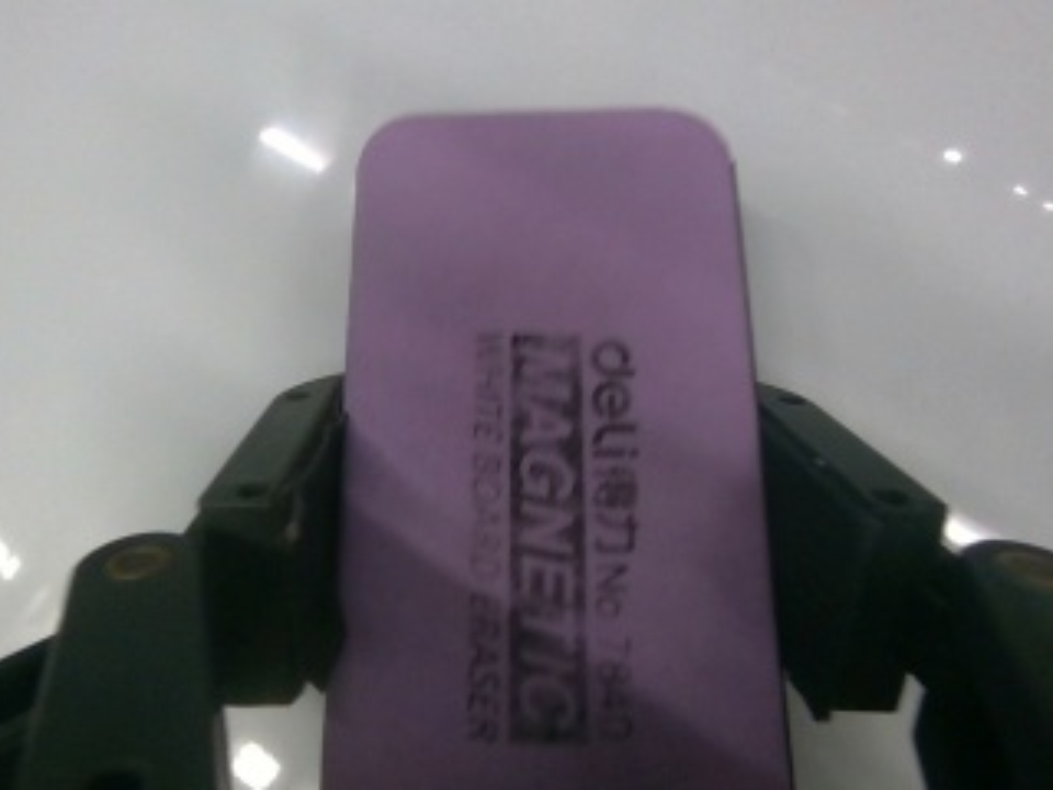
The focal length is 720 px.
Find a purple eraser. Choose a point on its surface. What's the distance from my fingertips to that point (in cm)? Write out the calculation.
Where the fingertips would meet: at (519, 436), depth ≈ 11.2 cm
Purple eraser: at (557, 663), depth ≈ 7.4 cm
Ahead = object depth − fingertip depth = 7.4 − 11.2 = -3.8 cm
Right of the fingertips ≈ 0.1 cm
Down from the fingertips ≈ 2.1 cm
Straight-line distance = √(ahead² + right² + down²) = √((-3.8)² + 0.1² + 2.1²) = 4.3 cm
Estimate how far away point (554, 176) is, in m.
0.09
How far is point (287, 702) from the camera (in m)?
0.07
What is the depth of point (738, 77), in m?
0.13
